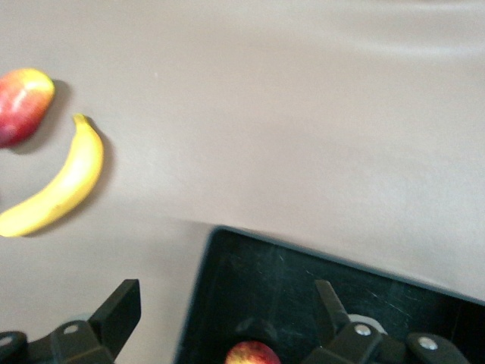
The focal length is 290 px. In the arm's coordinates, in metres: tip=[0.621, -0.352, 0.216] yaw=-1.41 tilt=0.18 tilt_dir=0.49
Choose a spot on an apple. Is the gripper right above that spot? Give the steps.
Apple: pixel (246, 352)
Going straight down, the gripper lands at: (247, 247)
Gap right in the picture: about 0.000 m
Gap up in the picture: about -0.112 m
Picture right, in the arm's axes = (cos(yaw), sin(yaw)) = (cos(-1.41), sin(-1.41)) = (0.160, -0.987)
Picture up, in the arm's axes = (-sin(yaw), cos(yaw)) = (0.987, 0.160)
Move = gap right * picture right + gap up * picture up = 0.000 * (0.160, -0.987) + (-0.112) * (0.987, 0.160) = (-0.111, -0.018) m
Target = tip + move = (0.621, -0.352) + (-0.111, -0.018) = (0.510, -0.370) m
Distance to move = sqrt((-0.111)^2 + (-0.018)^2) = 0.112 m
Lined up (within 0.02 m)? 0.112 >= 0.02, so no
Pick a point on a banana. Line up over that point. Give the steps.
Banana: pixel (74, 181)
Going straight down, the gripper lands at: (247, 247)
Gap right in the picture: about -0.212 m
Gap up in the picture: about 0.086 m
Picture right, in the arm's axes = (cos(yaw), sin(yaw)) = (cos(-1.41), sin(-1.41)) = (0.160, -0.987)
Picture up, in the arm's axes = (-sin(yaw), cos(yaw)) = (0.987, 0.160)
Move = gap right * picture right + gap up * picture up = -0.212 * (0.160, -0.987) + 0.086 * (0.987, 0.160) = (0.051, 0.223) m
Target = tip + move = (0.621, -0.352) + (0.051, 0.223) = (0.672, -0.129) m
Distance to move = sqrt(0.051^2 + 0.223^2) = 0.229 m
Lined up before moving (within 0.02 m)? 0.229 >= 0.02, so no
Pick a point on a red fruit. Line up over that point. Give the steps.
Red fruit: pixel (26, 87)
Going straight down, the gripper lands at: (247, 247)
Gap right in the picture: about -0.273 m
Gap up in the picture: about 0.205 m
Picture right, in the arm's axes = (cos(yaw), sin(yaw)) = (cos(-1.41), sin(-1.41)) = (0.160, -0.987)
Picture up, in the arm's axes = (-sin(yaw), cos(yaw)) = (0.987, 0.160)
Move = gap right * picture right + gap up * picture up = -0.273 * (0.160, -0.987) + 0.205 * (0.987, 0.160) = (0.159, 0.302) m
Target = tip + move = (0.621, -0.352) + (0.159, 0.302) = (0.780, -0.050) m
Distance to move = sqrt(0.159^2 + 0.302^2) = 0.341 m
Lined up before moving (within 0.02 m)? 0.341 >= 0.02, so no
